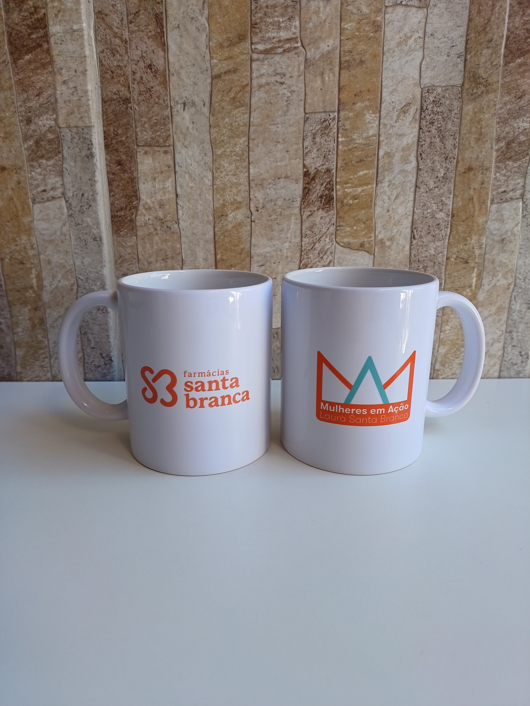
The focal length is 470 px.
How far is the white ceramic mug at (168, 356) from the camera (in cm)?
26.3
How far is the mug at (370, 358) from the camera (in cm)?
26.5
